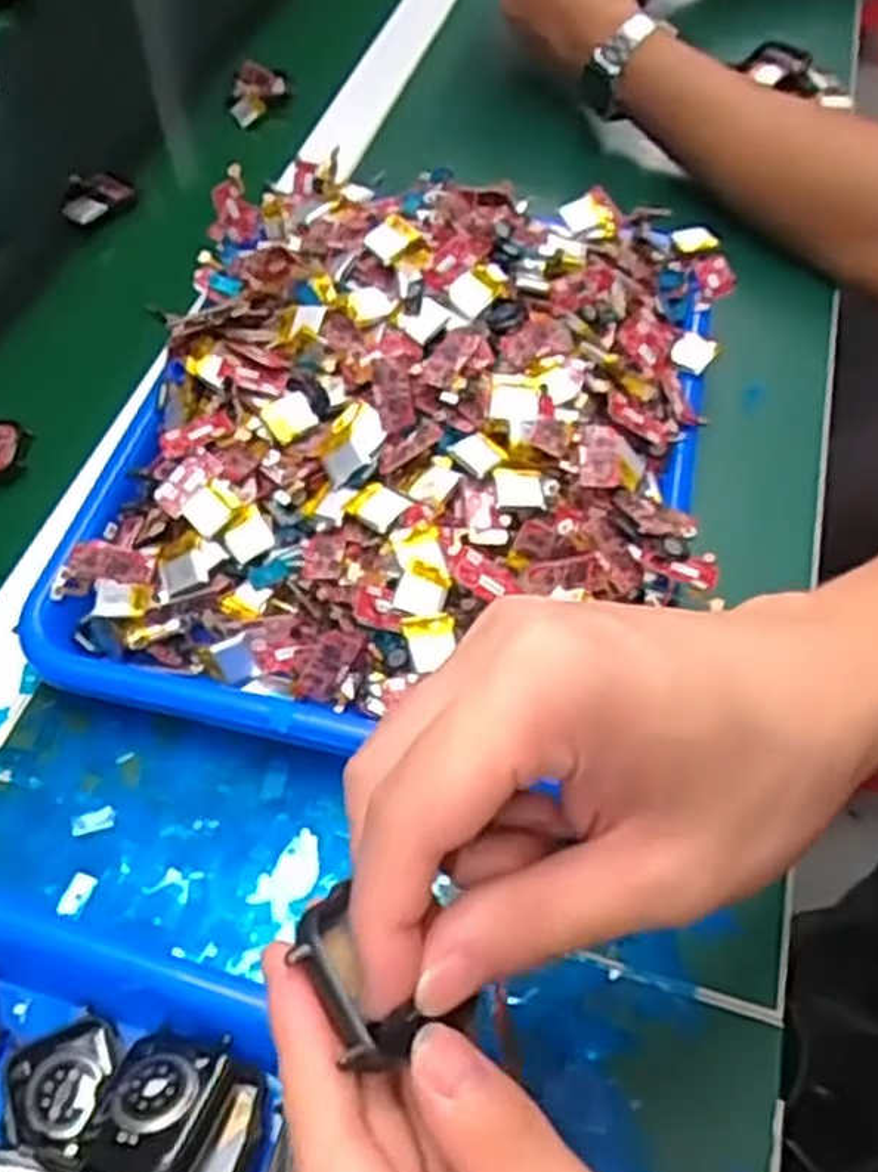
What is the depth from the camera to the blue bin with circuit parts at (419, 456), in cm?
44.9
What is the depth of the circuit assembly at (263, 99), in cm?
69.7
